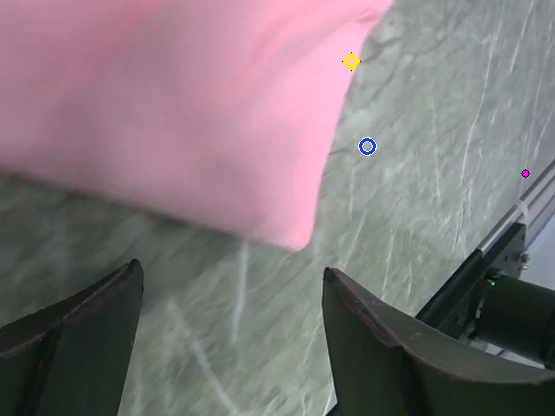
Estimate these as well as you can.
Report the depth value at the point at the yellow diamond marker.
214 millimetres.
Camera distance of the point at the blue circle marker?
240 millimetres.
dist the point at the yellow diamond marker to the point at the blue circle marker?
48 millimetres.
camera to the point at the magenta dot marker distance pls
442 millimetres.
